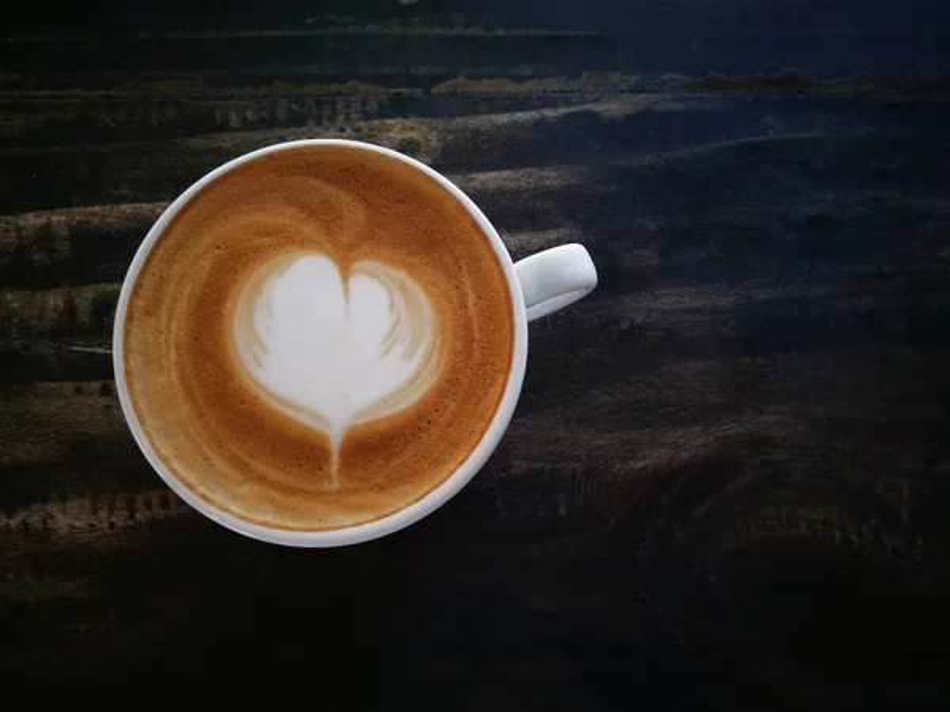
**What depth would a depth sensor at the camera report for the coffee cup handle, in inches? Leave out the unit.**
13.3

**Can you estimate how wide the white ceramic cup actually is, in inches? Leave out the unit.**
3.8

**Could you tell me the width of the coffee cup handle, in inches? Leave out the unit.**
0.6

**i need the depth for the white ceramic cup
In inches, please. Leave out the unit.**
13.4

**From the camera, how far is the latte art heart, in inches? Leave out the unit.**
12.7

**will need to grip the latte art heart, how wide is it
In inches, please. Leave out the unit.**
2.0

